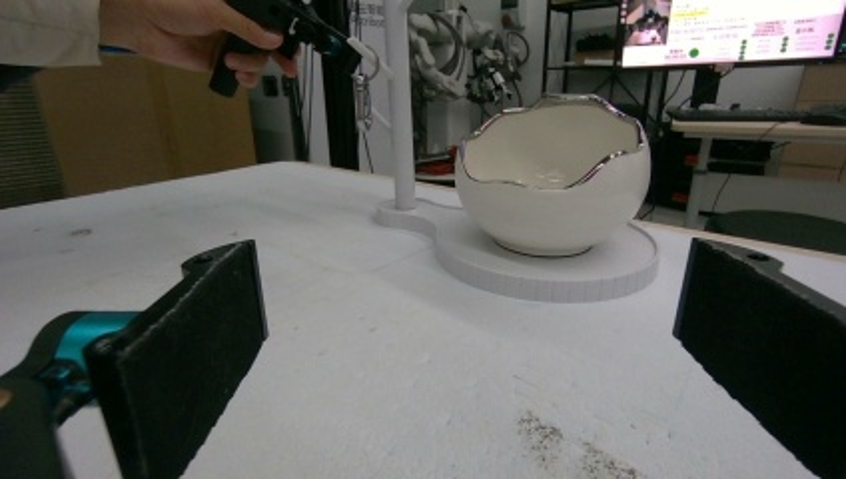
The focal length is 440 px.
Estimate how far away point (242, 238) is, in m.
0.393
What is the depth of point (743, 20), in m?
1.343
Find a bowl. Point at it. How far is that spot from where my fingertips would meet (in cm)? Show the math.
Where the fingertips would meet: pixel (456, 264), depth ≈ 11.2 cm
Bowl: pixel (553, 162), depth ≈ 34.5 cm
Forward = object depth - fingertip depth = 34.5 - 11.2 = 23.3 cm
Right of the fingertips ≈ 9.6 cm
Down from the fingertips ≈ -6.7 cm
Total distance = √(forward² + right² + down²) = √(23.3² + 9.6² + (-6.7)²) = 26.1 cm
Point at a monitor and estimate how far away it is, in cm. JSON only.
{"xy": [679, 32], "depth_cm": 144.2}
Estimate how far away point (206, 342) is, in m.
0.070
